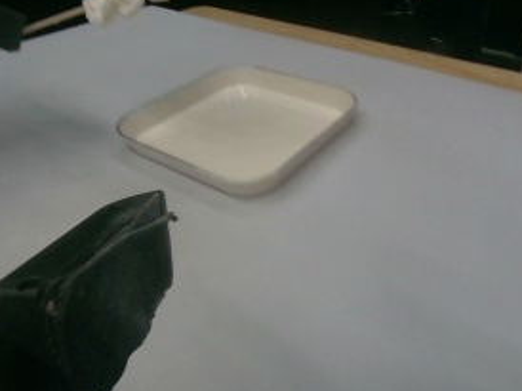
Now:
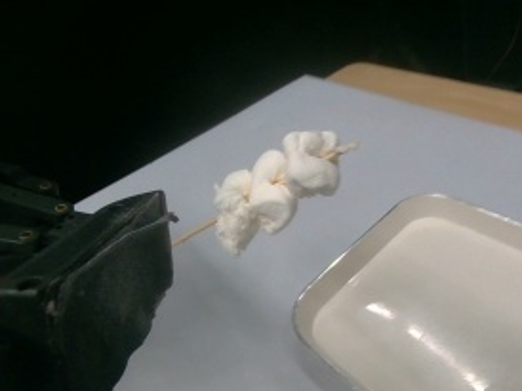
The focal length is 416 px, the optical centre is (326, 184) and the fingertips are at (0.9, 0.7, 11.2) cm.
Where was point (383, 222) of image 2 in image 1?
[202, 81]
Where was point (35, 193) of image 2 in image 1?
out of view
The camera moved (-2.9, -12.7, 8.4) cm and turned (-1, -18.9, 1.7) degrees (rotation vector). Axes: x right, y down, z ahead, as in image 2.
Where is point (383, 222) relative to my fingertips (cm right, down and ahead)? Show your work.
Match in image 1: (202, 81)
Lens distortion: small
With the camera's turn undone = (202, 81) rotated by (1, 18.9, -1.7) degrees = (340, 79)
Disparity in y = 79 - 222 = -143 px
Pixels from centre = 79 - 184 = -105 px
Depth = (focal length · move down - pixels from centre · move ahead) / disparity = (416 · (-12.7) - (-105) · 8.4) / (-143) = (-5283.2 - (-882)) / (-143) = -4401.2 / (-143) = 30.8 cm
Right of the camera = (x - centre x) · depth / focal length = (383 - 326) · 30.8 / 416 = 4.2 cm
Down from the camera = (y - centre y) · depth / focal length = (222 - 184) · 30.8 / 416 = 2.8 cm
Offset = (right, down, depth) - fingertips = (4.2, 2.8, 30.8) - (0.9, 0.7, 11.2) = (3.3, 2.1, 19.6) cm
Between the fingers? no
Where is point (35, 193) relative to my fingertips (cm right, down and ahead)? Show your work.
Match in image 1: out of view, so can't triangulate
Depth ≈ 19.7 cm
Right of the camera ≈ -14.0 cm
Down from the camera ≈ 0.4 cm
Offset = (right, down, depth) - fingertips = (-14.0, 0.4, 19.7) - (0.9, 0.7, 11.2) = (-14.9, -0.3, 8.5) cm
Between the fingers? no
